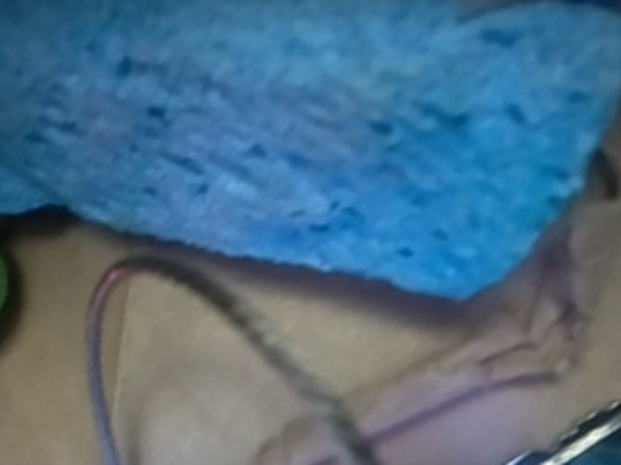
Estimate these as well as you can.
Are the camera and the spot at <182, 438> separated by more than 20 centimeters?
No
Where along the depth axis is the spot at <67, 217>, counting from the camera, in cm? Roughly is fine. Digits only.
8
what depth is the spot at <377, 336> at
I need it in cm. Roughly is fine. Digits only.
7
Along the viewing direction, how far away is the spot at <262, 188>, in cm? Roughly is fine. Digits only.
5
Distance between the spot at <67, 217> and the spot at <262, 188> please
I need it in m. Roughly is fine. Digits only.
0.04
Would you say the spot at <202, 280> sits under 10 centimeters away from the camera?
Yes
